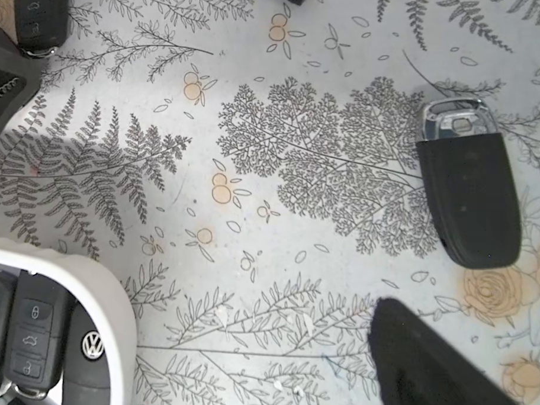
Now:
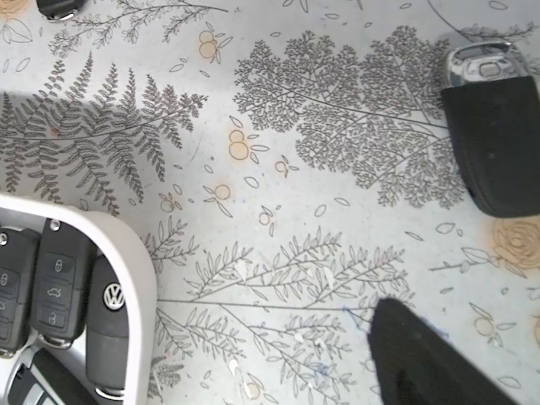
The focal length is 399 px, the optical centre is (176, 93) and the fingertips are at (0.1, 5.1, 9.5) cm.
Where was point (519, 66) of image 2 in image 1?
[489, 122]
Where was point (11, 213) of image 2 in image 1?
out of view
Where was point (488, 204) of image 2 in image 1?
[459, 254]
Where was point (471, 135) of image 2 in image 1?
[445, 188]
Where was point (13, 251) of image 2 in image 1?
out of view
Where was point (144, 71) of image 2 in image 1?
[128, 110]
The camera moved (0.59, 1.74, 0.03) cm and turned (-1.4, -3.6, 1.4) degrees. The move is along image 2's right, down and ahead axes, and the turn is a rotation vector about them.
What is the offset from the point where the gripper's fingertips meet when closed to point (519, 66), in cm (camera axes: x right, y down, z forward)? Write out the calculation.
Same point in image 1: (489, 122)
Lens distortion: small, but non-square pixels can throw off triangulation
Estimated depth ≈ 19.4 cm
Right of the camera = (x - centre x) · depth / focal length = (519 - 176) · 19.4 / 399 = 16.7 cm
Down from the camera = (y - centre y) · depth / focal length = (66 - 93) · 19.4 / 399 = -1.3 cm
Offset = (right, down, depth) - fingertips = (16.7, -1.3, 19.4) - (0.1, 5.1, 9.5) = (16.6, -6.4, 9.9) cm
Is that point where the fingertips would close? no
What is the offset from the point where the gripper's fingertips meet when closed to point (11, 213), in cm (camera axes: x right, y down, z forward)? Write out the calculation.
Same point in image 1: out of view, so can't triangulate
Estimated depth ≈ 25.4 cm
Right of the camera ≈ -10.5 cm
Down from the camera ≈ 7.1 cm
Offset = (right, down, depth) - fingertips = (-10.5, 7.1, 25.4) - (0.1, 5.1, 9.5) = (-10.6, 2.0, 15.9) cm
Is that point where the fingertips would close? no
